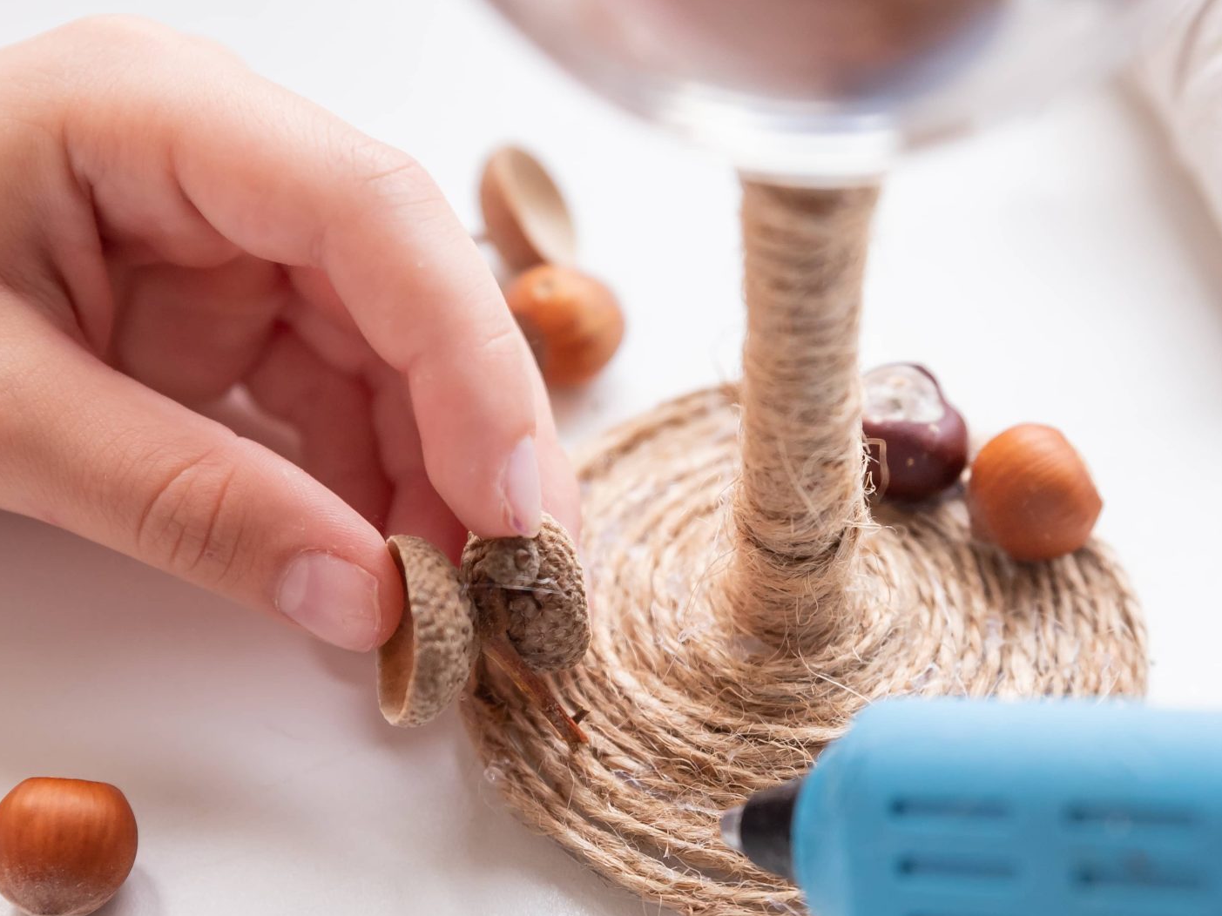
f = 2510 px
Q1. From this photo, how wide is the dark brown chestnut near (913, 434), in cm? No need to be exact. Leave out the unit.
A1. 2

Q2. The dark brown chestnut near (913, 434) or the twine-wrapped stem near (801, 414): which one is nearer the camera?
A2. twine-wrapped stem

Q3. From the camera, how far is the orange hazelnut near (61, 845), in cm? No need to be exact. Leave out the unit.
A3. 29

